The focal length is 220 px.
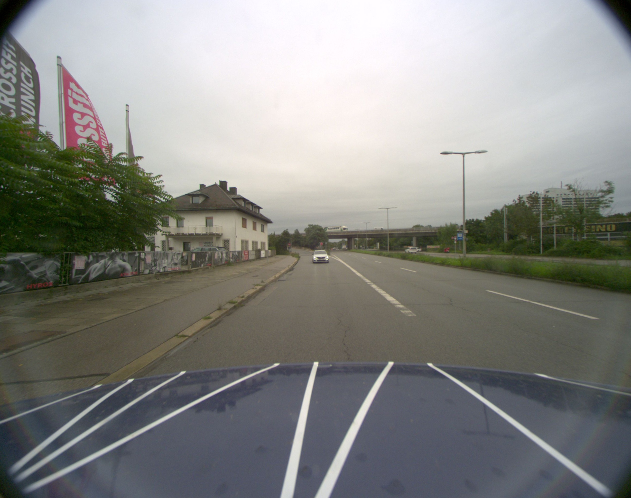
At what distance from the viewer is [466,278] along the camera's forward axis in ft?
32.0

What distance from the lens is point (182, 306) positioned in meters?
6.28

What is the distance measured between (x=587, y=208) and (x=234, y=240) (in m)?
38.9

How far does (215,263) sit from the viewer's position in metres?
15.6

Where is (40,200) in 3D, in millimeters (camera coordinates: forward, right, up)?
(5485, -6837, 1269)

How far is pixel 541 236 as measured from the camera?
28149 millimetres

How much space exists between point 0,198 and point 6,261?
1.45m

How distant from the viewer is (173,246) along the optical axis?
95.1 feet

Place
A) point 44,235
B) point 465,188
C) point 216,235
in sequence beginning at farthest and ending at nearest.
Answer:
1. point 216,235
2. point 465,188
3. point 44,235

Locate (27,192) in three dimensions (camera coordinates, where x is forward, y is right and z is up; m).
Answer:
(4.58, -5.98, 1.23)

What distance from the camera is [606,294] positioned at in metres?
6.19

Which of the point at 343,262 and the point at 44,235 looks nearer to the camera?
the point at 44,235

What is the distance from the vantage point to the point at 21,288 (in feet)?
18.0

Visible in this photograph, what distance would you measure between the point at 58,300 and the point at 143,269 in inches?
121

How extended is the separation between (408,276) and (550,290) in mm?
4876

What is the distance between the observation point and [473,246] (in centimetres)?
4166

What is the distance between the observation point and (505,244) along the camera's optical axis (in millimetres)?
34119

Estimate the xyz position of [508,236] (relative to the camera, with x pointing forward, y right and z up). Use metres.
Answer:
(41.34, 35.78, 2.85)

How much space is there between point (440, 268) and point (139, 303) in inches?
601

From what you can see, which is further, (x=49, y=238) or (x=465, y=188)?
(x=465, y=188)

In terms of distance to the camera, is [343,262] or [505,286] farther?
[343,262]

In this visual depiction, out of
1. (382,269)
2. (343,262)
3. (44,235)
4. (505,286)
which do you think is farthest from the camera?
(343,262)

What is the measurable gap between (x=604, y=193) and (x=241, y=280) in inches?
1442
